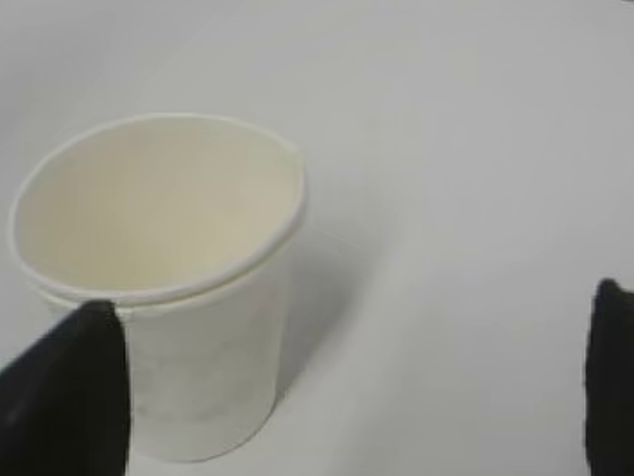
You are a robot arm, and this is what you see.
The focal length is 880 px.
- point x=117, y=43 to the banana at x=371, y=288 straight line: no banana in view
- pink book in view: no
